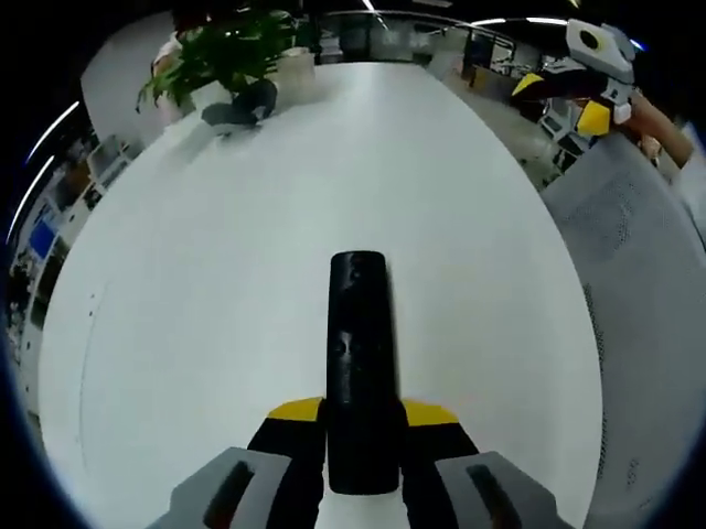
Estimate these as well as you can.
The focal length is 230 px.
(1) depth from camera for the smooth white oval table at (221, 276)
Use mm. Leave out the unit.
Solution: 174
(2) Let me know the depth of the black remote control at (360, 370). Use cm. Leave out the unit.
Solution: 11.6
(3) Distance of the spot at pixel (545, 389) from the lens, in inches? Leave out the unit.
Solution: 4.8
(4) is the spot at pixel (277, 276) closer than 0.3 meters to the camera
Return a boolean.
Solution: true
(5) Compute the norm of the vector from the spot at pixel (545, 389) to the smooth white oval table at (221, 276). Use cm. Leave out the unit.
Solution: 27.7
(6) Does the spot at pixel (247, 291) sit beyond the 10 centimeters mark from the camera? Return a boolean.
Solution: true
